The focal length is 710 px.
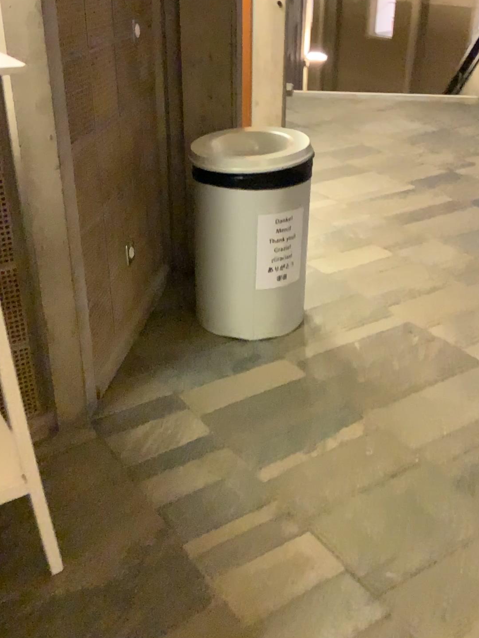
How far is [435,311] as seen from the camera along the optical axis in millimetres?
2950

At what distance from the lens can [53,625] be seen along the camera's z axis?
1.59 meters

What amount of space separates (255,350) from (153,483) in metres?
0.79

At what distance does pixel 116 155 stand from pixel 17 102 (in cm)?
63

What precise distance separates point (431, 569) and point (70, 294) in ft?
3.95

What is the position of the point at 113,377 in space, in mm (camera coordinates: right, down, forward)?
(-441, 203, 2492)

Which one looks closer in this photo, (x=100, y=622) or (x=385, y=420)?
(x=100, y=622)

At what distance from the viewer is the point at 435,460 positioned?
6.89 feet

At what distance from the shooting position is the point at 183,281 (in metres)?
3.19

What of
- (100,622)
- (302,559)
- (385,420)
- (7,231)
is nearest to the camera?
(100,622)

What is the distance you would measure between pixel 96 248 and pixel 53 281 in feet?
1.13

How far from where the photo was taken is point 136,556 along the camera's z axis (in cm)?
176

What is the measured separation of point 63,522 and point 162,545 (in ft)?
0.91

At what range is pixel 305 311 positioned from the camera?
2938 mm

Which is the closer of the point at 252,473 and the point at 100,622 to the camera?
the point at 100,622

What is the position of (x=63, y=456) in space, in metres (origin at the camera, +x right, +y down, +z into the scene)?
(-0.52, 0.41, 2.12)

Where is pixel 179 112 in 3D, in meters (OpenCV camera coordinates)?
(-0.25, -0.86, 2.91)

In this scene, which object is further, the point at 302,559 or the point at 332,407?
the point at 332,407

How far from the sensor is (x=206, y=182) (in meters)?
2.47

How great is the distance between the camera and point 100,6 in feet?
7.03

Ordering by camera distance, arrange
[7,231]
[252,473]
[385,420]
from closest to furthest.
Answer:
[7,231] → [252,473] → [385,420]

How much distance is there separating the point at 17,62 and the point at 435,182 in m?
3.69

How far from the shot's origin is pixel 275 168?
2.42 metres
